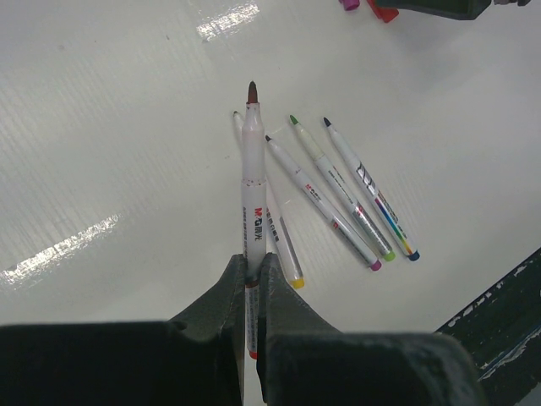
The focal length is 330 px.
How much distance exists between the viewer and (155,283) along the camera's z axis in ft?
0.693

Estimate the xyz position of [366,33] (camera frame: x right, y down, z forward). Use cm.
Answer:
(6.9, -13.1, 24.7)

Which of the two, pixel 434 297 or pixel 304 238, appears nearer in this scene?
pixel 304 238

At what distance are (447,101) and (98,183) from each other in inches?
10.74

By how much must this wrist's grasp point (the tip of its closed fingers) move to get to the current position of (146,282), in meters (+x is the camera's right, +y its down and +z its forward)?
(-0.074, 0.024, 0.062)

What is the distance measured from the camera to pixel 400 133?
0.261 meters

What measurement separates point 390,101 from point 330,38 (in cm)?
6.6

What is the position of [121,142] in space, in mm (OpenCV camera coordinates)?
(-94, -39, 201)

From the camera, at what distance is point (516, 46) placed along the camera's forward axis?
0.960 ft

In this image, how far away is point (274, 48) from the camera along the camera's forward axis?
0.744 ft

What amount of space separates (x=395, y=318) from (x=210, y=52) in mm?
246

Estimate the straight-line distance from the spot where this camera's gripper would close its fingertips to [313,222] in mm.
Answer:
101

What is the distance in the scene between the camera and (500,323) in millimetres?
301

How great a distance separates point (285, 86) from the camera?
0.756 feet

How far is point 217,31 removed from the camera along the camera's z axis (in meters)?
0.215

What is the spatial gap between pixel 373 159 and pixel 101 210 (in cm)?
19.4

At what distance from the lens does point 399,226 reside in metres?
0.256

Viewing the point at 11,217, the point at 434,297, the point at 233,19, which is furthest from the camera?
the point at 434,297

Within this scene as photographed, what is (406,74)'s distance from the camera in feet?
0.851

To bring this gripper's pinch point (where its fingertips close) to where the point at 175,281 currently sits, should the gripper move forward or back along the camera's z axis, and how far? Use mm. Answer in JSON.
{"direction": "forward", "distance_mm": 67}

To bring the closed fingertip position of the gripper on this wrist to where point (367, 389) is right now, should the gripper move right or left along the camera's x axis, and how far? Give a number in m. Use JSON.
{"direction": "right", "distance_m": 0.017}

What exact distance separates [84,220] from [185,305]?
3.25 inches

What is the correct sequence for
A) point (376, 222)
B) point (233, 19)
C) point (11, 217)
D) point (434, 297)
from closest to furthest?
point (11, 217) < point (233, 19) < point (376, 222) < point (434, 297)

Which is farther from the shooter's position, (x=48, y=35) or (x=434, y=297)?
(x=434, y=297)

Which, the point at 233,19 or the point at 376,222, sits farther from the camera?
the point at 376,222

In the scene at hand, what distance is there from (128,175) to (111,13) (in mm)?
97

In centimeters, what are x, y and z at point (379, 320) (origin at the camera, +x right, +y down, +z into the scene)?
(8.4, 9.3, 26.4)
